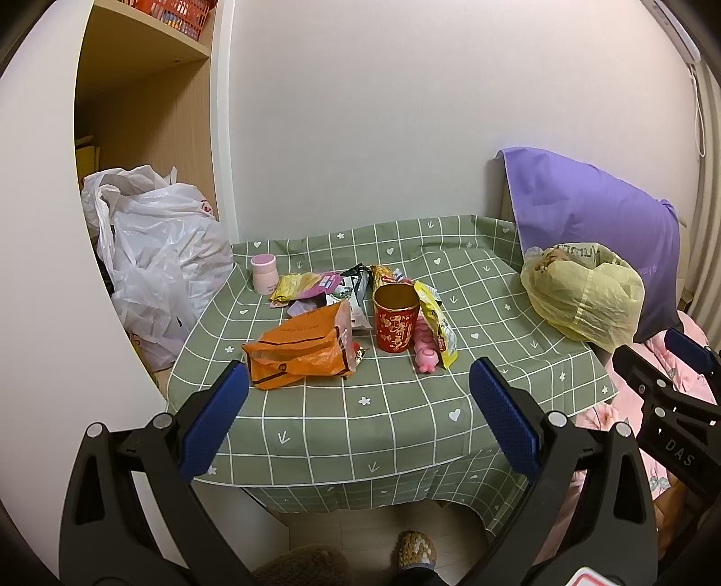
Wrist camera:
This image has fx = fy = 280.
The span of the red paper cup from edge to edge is 54 millimetres.
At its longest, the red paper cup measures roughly 96 millimetres.
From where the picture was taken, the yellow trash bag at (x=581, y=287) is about 313 millimetres away.
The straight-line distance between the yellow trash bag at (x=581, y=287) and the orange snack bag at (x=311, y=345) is 389 millimetres.
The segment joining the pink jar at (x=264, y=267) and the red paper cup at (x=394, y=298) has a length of 248 millimetres.
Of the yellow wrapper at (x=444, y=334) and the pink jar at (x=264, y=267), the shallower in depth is the yellow wrapper.
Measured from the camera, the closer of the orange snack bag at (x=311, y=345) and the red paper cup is the orange snack bag.
